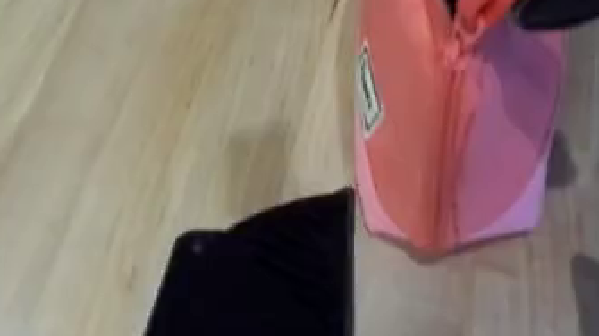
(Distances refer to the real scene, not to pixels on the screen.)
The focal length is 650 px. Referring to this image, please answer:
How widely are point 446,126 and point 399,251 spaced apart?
0.083 meters

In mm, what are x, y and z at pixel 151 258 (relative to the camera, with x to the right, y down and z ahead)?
(-66, 40, 300)

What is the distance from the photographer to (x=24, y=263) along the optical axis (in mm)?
307

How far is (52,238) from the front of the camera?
1.019 ft

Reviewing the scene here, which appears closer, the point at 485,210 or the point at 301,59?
the point at 485,210

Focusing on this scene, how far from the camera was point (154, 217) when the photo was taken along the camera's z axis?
12.14 inches

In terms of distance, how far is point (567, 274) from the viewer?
273mm

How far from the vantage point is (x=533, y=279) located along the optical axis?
0.898 ft

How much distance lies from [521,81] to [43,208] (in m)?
0.224

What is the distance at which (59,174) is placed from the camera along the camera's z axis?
1.063ft

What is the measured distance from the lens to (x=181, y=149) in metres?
0.321

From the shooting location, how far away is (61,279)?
302 millimetres

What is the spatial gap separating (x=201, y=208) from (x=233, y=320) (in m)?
0.189

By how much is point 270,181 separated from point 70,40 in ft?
0.459

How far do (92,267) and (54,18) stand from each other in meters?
0.146

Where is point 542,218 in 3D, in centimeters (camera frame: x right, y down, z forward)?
(10.9, 2.3, 28.4)

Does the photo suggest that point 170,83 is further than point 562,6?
Yes

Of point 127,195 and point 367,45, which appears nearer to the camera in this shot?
point 367,45

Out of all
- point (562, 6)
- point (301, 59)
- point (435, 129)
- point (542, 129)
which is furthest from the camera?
point (301, 59)

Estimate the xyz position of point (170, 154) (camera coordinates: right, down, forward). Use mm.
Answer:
(-62, -7, 321)

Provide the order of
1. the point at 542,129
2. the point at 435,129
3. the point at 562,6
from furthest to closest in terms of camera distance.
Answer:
the point at 542,129
the point at 435,129
the point at 562,6

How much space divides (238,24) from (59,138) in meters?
0.107

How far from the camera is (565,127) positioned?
30.1 cm
